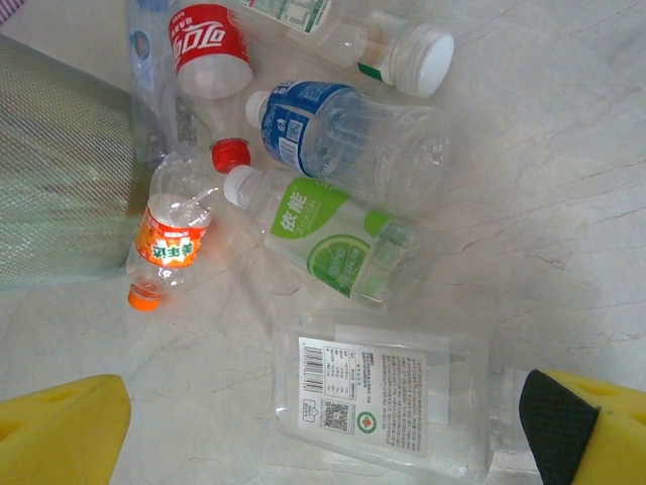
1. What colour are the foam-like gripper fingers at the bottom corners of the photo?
They are yellow.
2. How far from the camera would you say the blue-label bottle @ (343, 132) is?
23.4 cm
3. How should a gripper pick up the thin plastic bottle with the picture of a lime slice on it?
Grip it gently around the middle so the thin plastic doesn't get crushed.
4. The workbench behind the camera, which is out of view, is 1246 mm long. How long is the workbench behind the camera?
The workbench is 1246 mm long.
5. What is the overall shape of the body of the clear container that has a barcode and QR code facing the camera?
Rectangular with rounded corners
